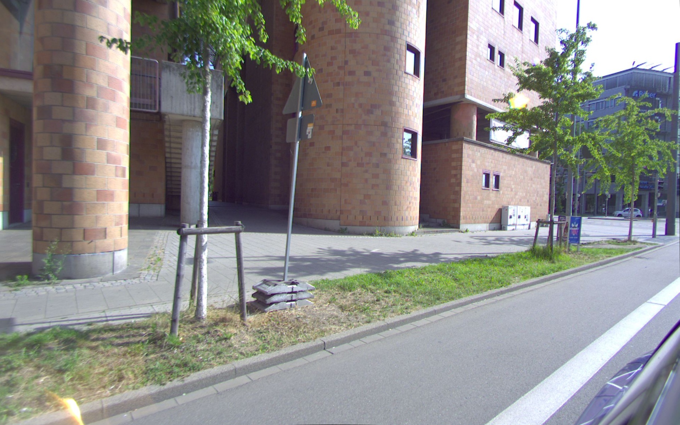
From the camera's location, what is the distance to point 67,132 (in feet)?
17.7

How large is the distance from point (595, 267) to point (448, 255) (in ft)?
12.7

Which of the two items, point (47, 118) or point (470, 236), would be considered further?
point (470, 236)

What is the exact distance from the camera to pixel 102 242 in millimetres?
5699

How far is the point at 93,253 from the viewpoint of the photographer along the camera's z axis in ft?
18.4

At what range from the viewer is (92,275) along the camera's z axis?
560cm

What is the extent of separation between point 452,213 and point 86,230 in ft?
51.2

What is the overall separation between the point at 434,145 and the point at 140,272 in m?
15.7

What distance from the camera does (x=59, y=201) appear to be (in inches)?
211

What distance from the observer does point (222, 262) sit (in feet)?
22.9

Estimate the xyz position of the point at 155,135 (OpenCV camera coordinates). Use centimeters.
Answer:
(-688, -267, 1346)

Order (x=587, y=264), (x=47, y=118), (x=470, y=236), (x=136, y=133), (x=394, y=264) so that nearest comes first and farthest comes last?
(x=47, y=118) < (x=394, y=264) < (x=587, y=264) < (x=136, y=133) < (x=470, y=236)

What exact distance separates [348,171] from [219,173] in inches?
1412

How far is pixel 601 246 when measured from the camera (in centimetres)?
1374

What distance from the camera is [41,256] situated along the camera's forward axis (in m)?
5.40

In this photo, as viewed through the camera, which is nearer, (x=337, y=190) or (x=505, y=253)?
(x=505, y=253)

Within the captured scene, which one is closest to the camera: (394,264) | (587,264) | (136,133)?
(394,264)

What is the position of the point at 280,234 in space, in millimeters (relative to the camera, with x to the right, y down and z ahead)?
(-1794, 839, 11544)

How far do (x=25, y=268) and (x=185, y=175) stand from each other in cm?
590

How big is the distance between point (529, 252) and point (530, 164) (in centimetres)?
1441

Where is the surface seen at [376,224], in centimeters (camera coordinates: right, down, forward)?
(161, 59, 1376)

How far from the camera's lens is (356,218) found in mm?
13655

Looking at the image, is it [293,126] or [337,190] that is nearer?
[293,126]
